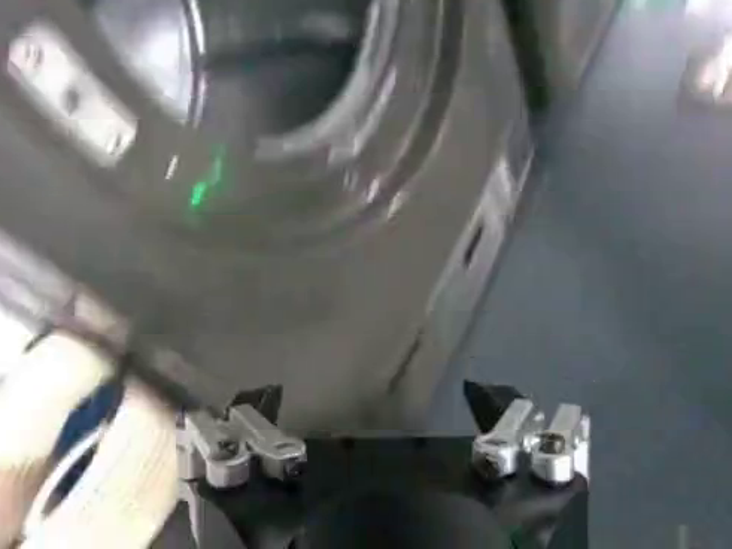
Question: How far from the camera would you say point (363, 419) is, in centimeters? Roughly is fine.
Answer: 52 centimeters

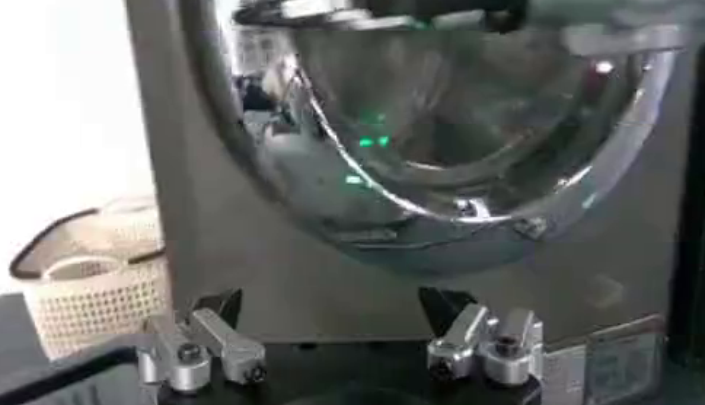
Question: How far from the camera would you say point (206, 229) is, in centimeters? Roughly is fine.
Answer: 48 centimeters

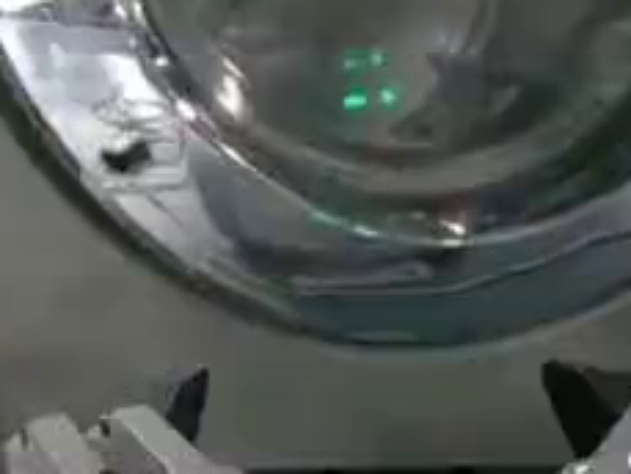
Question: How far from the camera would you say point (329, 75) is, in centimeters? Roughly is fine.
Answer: 52 centimeters

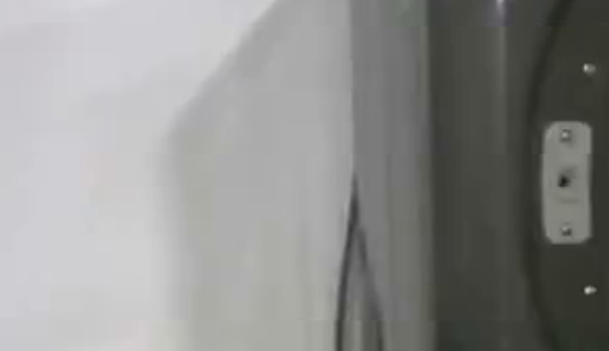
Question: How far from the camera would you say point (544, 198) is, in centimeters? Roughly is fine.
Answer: 42 centimeters

